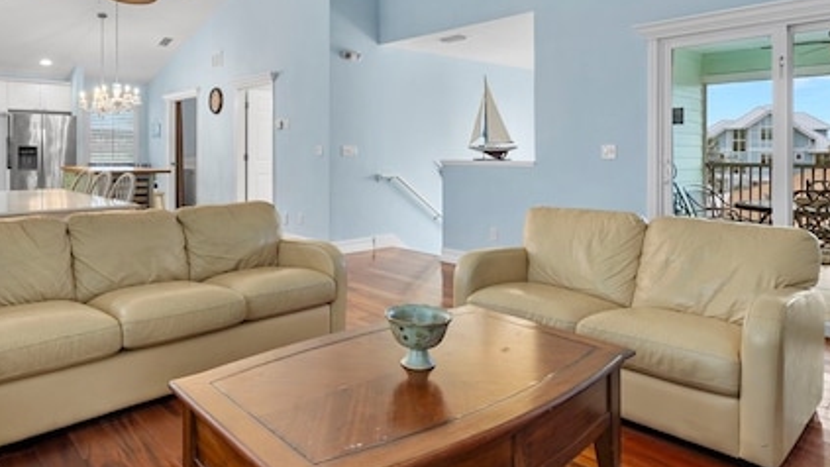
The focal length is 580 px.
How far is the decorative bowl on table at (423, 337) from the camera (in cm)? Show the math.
Edges: (419, 304), (419, 372)
Physical span: about 20.6 cm
Span in pixels = 372 - 304 = 68 px
Distance from the camera = focal length * physical span / span in pixels = 580 * 20.6 / 68 = 175.7 cm
